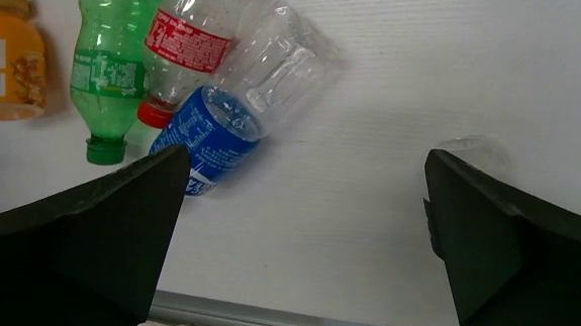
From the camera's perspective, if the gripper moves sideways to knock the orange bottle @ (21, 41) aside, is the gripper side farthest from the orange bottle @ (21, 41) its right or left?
right
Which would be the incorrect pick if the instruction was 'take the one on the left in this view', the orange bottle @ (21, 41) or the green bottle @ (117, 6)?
the green bottle
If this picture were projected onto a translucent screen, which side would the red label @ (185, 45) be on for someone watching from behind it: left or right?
right
